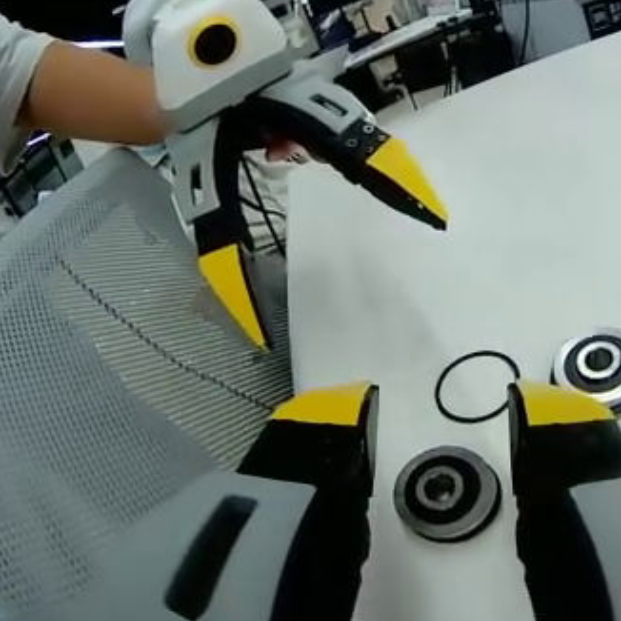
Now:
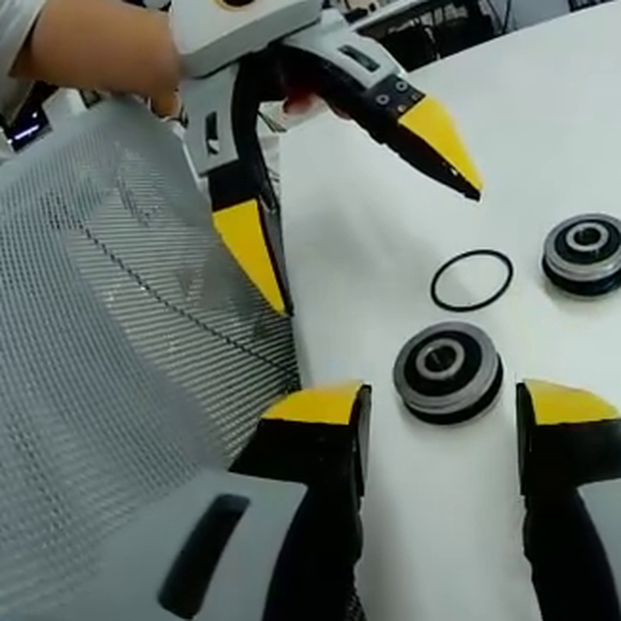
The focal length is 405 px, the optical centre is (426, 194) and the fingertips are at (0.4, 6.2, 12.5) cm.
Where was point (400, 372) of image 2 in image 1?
[401, 497]
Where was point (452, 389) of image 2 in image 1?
[454, 518]
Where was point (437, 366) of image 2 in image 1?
[437, 497]
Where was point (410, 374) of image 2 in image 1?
[412, 502]
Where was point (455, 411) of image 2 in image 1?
[460, 535]
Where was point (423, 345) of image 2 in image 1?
[423, 471]
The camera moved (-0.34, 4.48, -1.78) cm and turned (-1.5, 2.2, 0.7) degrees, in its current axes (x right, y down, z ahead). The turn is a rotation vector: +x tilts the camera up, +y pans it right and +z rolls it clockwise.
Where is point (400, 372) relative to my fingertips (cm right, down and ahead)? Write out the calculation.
In image 1: (401, 497)
Lens distortion: too large to triangulate
Estimated depth ≈ 14.8 cm
Right of the camera ≈ -1.0 cm
Down from the camera ≈ 7.0 cm
Offset = (right, down, depth) − fingertips = (-1.0, 7.0, 14.8) − (0.4, 6.2, 12.5) = (-1.4, 0.8, 2.3) cm
Between the fingers? no
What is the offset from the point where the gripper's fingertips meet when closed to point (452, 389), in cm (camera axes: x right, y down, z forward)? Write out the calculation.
In image 1: (454, 518)
Lens distortion: too large to triangulate
Estimated depth ≈ 13.3 cm
Right of the camera ≈ 0.9 cm
Down from the camera ≈ 7.0 cm
Offset = (right, down, depth) − fingertips = (0.9, 7.0, 13.3) − (0.4, 6.2, 12.5) = (0.5, 0.8, 0.8) cm
Between the fingers? maybe
